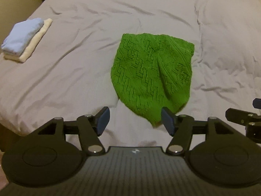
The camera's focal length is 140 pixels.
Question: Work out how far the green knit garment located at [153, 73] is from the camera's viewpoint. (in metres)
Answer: about 0.512 m

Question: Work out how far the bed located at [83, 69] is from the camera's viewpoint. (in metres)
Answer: about 0.523 m

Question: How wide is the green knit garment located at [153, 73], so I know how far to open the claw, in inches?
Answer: about 11.5 in

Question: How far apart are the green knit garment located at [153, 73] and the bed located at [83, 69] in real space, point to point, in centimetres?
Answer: about 27.7 cm

